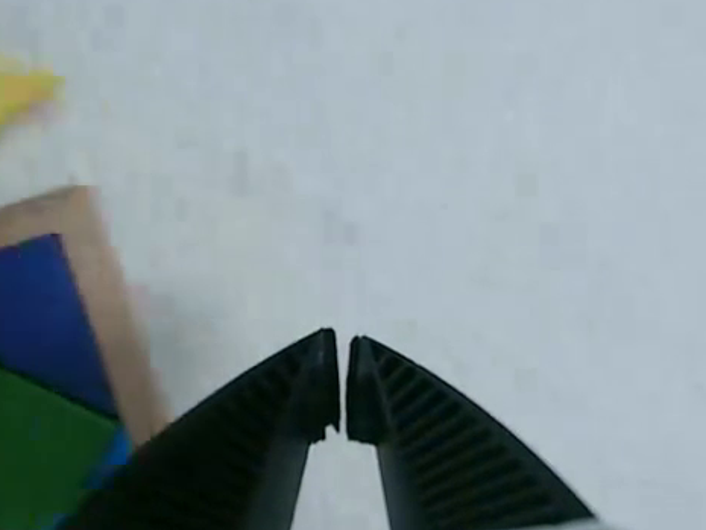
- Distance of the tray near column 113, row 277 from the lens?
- Estimated at 17.2 cm.
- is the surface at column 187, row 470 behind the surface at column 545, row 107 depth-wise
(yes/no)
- no
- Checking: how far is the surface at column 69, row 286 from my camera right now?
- 17.2 cm from the camera.
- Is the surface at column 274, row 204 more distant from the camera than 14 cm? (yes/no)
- yes
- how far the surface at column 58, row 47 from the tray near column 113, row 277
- The distance is about 6.3 cm.
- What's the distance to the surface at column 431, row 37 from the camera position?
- Approximately 18.9 cm.
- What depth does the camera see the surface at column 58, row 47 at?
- Roughly 18.1 cm from the viewpoint.
